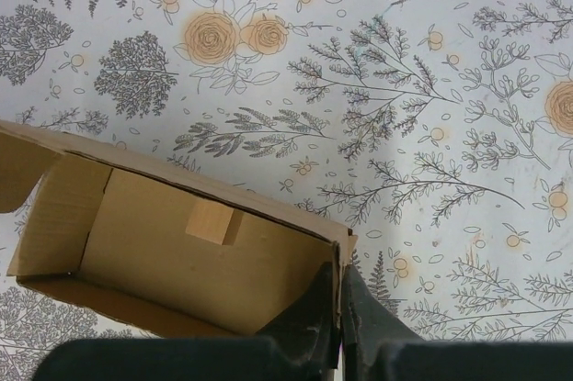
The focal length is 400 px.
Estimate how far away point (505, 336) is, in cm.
26.7
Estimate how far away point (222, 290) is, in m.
0.262
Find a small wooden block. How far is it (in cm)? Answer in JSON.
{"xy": [214, 219], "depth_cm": 25.0}
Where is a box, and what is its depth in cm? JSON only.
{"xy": [154, 245], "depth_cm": 26.0}
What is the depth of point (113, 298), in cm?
25.1
